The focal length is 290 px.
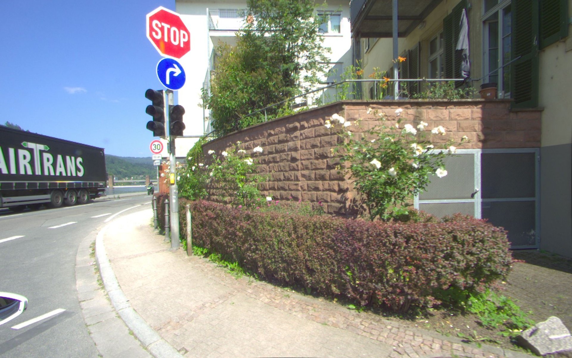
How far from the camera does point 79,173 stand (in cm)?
1931

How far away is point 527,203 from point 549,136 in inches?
43.3

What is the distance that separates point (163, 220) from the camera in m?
7.48

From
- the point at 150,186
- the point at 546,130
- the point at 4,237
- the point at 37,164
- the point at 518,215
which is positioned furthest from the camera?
the point at 150,186

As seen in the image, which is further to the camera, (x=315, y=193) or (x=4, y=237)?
(x=4, y=237)

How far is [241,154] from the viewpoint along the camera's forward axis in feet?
23.5

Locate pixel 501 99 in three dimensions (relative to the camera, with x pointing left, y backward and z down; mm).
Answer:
(-3495, -4751, -1327)

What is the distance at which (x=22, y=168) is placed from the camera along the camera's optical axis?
14.6 metres

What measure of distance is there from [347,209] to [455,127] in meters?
2.16

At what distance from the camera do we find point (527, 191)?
5.04 metres

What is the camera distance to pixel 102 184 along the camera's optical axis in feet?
72.7

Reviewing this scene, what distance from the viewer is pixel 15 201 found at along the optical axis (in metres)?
16.8

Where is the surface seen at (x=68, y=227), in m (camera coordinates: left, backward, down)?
(7.08, -9.52, 1.36)

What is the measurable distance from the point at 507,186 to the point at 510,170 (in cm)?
28

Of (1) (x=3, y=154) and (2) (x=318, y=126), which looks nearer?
(2) (x=318, y=126)

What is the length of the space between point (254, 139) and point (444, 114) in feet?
12.4

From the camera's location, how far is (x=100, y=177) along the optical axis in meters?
22.0

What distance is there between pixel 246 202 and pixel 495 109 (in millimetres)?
4705

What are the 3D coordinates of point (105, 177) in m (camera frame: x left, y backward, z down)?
(14.03, -22.68, -0.49)

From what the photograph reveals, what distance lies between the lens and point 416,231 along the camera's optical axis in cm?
414

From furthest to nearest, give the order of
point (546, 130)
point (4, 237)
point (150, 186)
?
point (150, 186)
point (4, 237)
point (546, 130)

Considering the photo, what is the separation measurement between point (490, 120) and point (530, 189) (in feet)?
4.55

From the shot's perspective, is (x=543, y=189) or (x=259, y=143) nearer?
(x=543, y=189)
